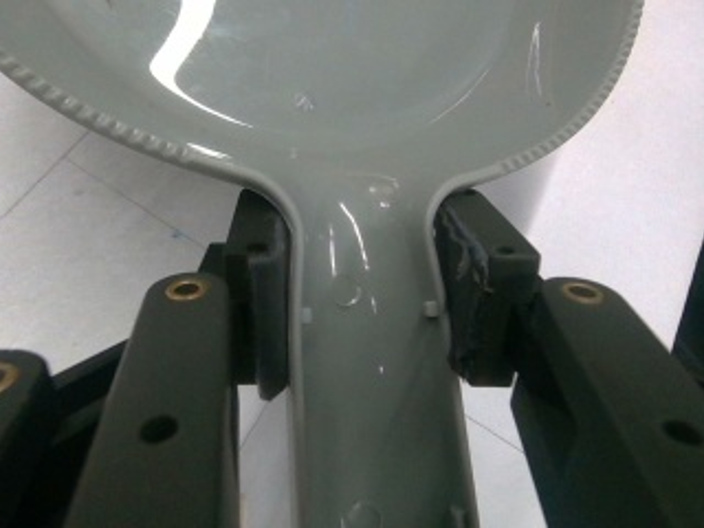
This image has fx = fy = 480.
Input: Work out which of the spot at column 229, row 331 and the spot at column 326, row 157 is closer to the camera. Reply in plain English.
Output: Of the spot at column 326, row 157 and the spot at column 229, row 331, the one nearer the lens is the spot at column 229, row 331.
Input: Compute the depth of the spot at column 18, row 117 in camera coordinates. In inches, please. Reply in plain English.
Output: The camera is separated from the spot at column 18, row 117 by 5.5 inches.
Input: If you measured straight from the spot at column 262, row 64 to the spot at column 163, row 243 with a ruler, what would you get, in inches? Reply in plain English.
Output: The spot at column 163, row 243 lies at a distance from the spot at column 262, row 64 of about 2.4 inches.
